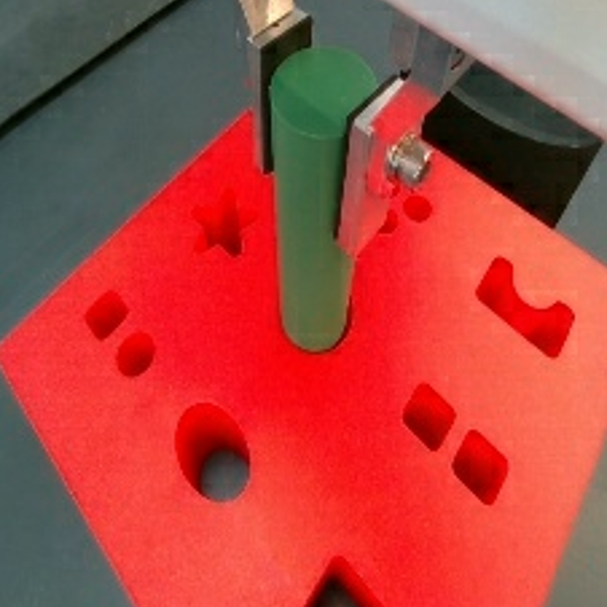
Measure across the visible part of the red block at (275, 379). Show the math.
Physical size ≈ 26.7 cm
Edges: (19, 327), (601, 446)
Size in pixels = √((601 - 19)² + (446 - 327)²) = 594 px
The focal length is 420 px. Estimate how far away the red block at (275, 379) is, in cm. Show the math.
Depth = focal length × physical size / size in pixels = 420 × 26.7 / 594 = 18.9 cm
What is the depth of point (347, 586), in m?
0.178
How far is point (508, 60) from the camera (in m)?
0.066
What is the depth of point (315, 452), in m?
0.175
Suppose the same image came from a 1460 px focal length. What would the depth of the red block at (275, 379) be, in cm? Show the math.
Depth = focal length × physical size / size in pixels = 1460 × 26.7 / 594 = 65.6 cm
